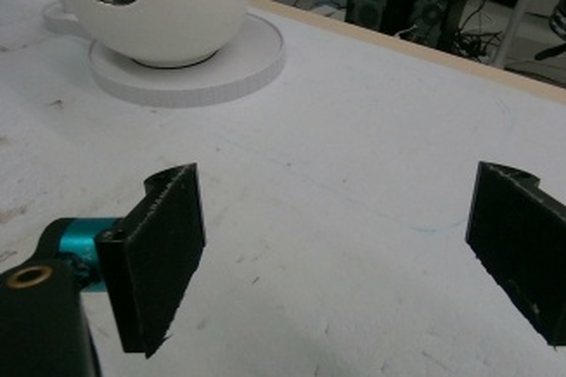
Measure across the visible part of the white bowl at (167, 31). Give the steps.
True size ~ 10.4 cm
Opposite edges: (90, 33), (236, 33)
Apparent size = 236 - 90 = 146 px
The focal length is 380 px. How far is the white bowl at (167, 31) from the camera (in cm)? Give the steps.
Distance = focal length * true size / apparent size = 380 * 10.4 / 146 = 27.1 cm
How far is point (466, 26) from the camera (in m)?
1.962
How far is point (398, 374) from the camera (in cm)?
15.6
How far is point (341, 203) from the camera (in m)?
0.221
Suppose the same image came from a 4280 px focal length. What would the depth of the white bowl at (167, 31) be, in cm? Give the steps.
Distance = focal length * true size / apparent size = 4280 * 10.4 / 146 = 304.9 cm
